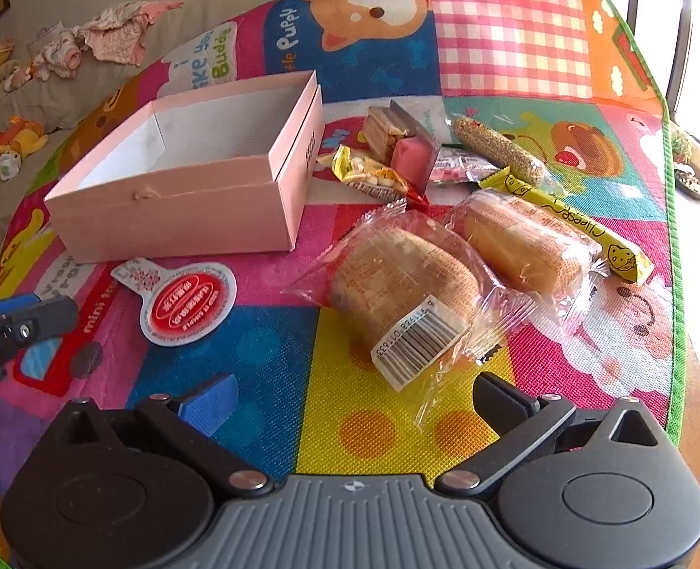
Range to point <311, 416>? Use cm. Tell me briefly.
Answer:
About 15.4 centimetres from the camera.
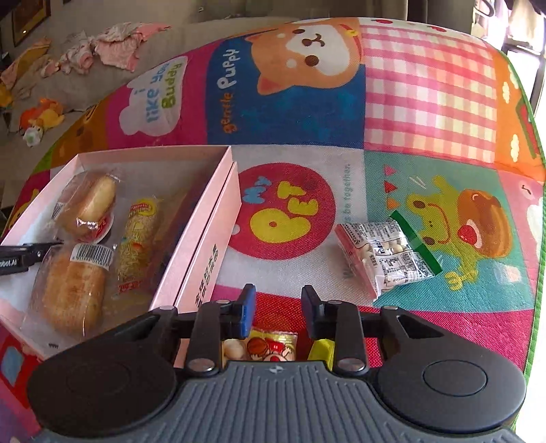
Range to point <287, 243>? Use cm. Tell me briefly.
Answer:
About 21.7 centimetres from the camera.
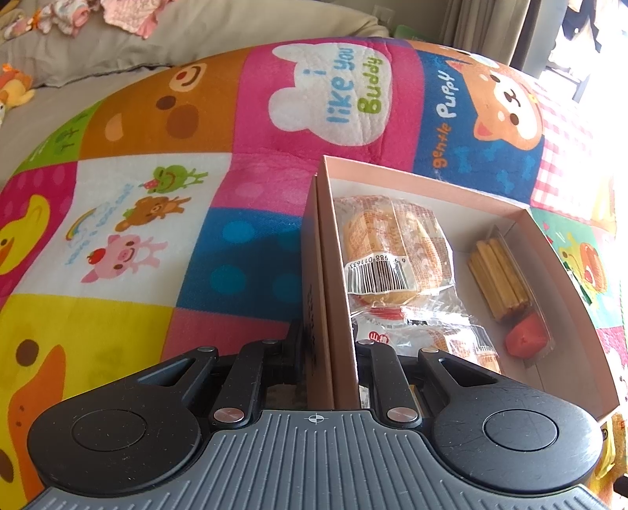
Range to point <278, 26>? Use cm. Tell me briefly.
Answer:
About 64.7 centimetres from the camera.
